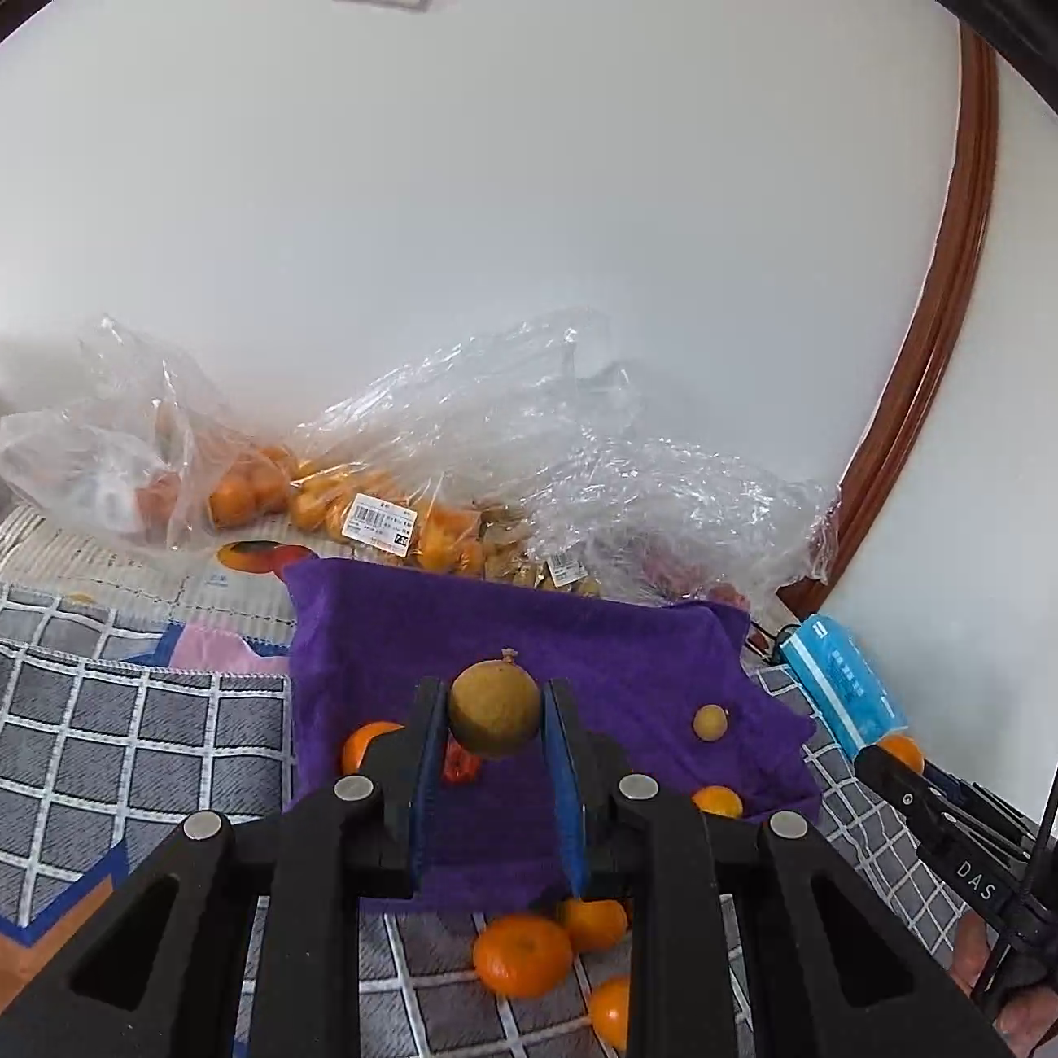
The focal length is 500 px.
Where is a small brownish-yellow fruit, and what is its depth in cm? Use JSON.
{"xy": [494, 703], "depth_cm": 11.0}
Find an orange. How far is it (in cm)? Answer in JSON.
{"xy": [522, 953], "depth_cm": 15.6}
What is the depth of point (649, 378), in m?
0.475
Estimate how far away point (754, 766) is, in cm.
32.2
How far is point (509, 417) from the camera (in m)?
0.411
